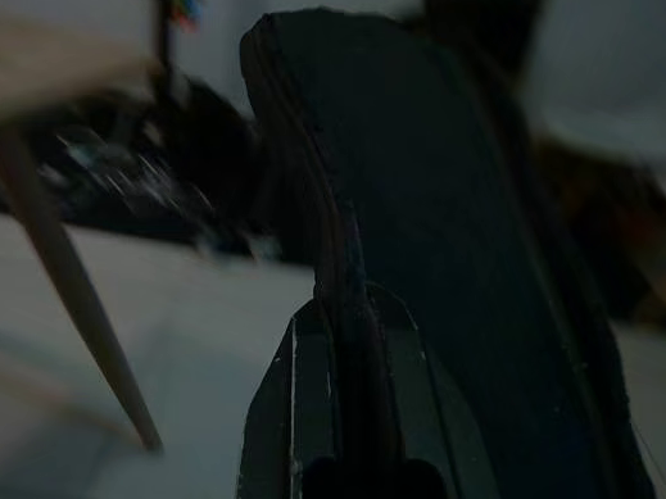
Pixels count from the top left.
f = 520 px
far object the point at (263, 458) vs the point at (107, 344) ... the point at (107, 344)
deeper of the point at (316, 178) and the point at (510, 181) ... the point at (510, 181)
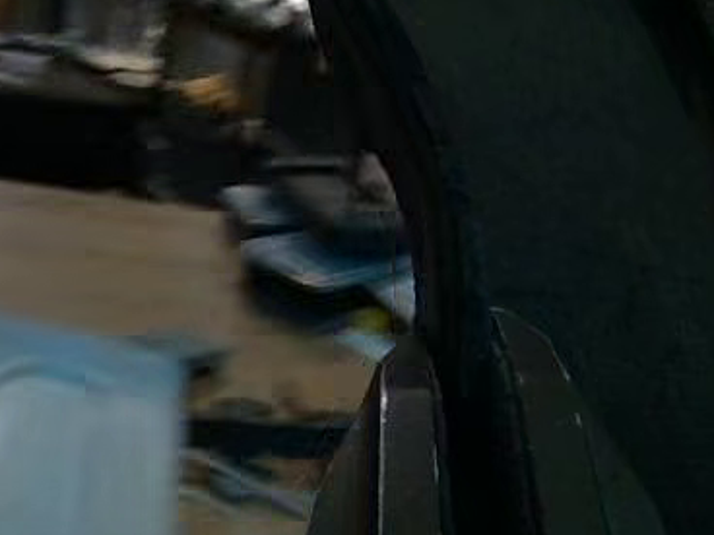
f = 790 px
far object the point at (26, 398) vs the point at (705, 303) ... the point at (26, 398)
deeper of the point at (456, 202) and the point at (470, 97) ... the point at (470, 97)
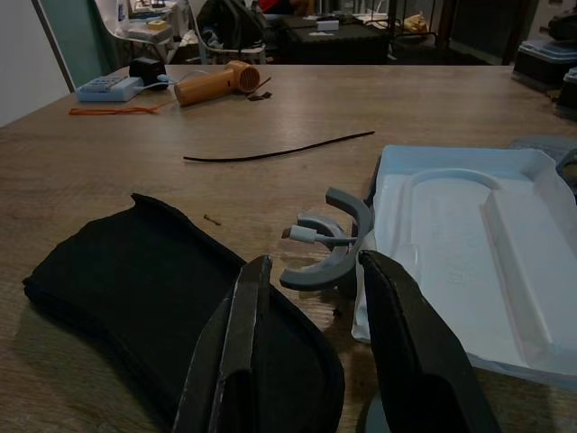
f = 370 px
far object the point at (531, 176) vs the point at (291, 140) ... the point at (291, 140)
deeper of the point at (509, 119) and the point at (509, 74) ... the point at (509, 74)
